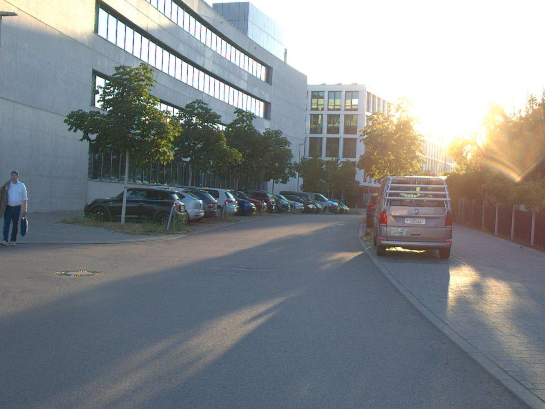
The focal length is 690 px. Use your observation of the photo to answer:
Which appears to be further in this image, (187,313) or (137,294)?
(137,294)

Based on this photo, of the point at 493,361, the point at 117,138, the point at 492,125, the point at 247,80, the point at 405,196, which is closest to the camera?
the point at 493,361

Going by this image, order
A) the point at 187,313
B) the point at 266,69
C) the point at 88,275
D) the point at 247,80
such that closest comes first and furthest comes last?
the point at 187,313
the point at 88,275
the point at 247,80
the point at 266,69

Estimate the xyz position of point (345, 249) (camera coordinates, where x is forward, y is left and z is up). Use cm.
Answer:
(1940, -205, -120)

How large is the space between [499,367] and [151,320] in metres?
4.03

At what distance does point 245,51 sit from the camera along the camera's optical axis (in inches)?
2467

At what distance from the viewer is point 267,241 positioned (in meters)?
21.6

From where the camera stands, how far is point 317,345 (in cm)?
707

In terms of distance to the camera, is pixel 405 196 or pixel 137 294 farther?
pixel 405 196

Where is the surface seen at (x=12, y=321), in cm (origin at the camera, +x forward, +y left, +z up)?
(811, 304, -131)

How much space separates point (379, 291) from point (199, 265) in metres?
4.53

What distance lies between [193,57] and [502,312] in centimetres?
4355

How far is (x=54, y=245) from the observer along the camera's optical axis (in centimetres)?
1831

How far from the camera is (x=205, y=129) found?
33629 millimetres

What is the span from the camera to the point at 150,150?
24.0m

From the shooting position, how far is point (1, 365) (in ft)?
20.0

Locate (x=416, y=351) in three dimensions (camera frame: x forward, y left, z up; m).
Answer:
(6.97, -1.46, -1.42)

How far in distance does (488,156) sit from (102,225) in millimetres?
20307

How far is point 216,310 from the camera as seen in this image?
9141 millimetres

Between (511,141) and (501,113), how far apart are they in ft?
5.20

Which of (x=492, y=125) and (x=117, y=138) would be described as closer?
(x=117, y=138)

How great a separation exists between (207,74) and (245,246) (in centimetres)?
3758

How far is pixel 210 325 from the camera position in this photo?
805cm
